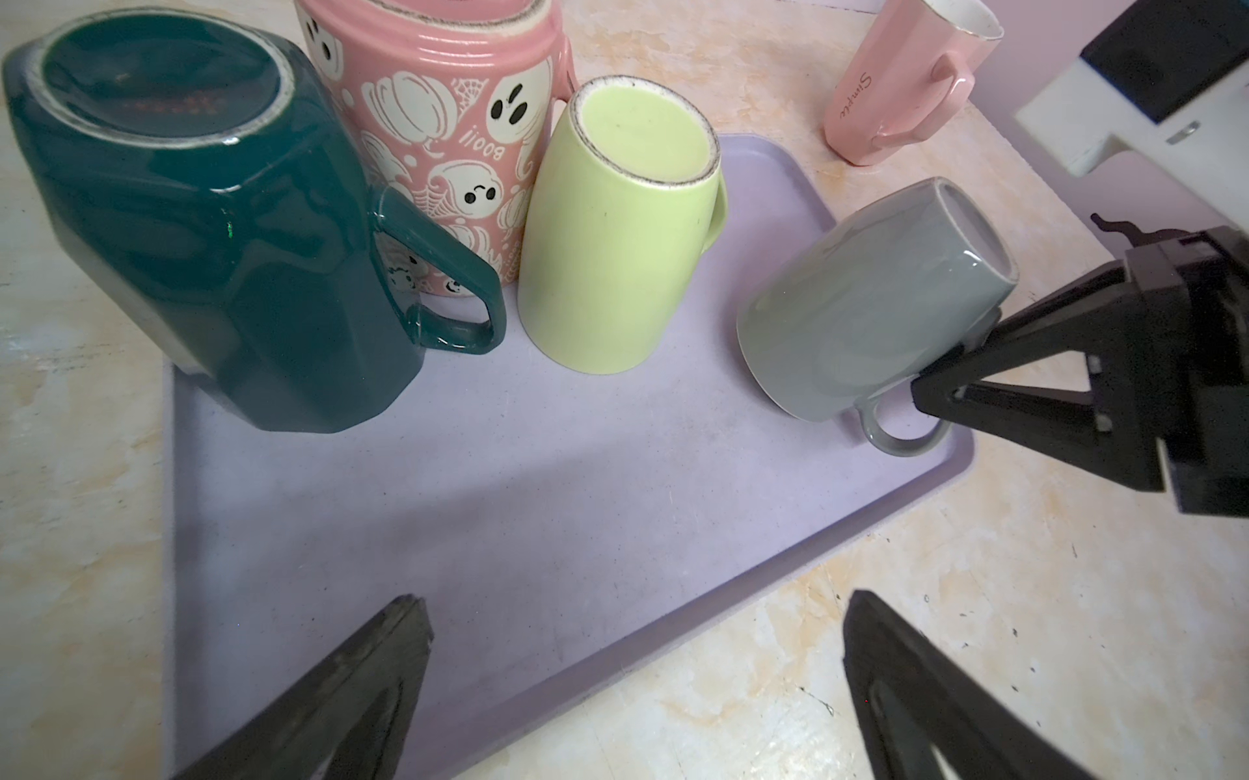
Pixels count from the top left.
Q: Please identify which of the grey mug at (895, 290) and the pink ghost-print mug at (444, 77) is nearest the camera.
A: The pink ghost-print mug.
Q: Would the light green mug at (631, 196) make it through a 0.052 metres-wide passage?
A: No.
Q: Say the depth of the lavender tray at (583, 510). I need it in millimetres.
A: 192 millimetres.
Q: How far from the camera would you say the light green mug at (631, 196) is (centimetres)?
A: 14.7 centimetres.
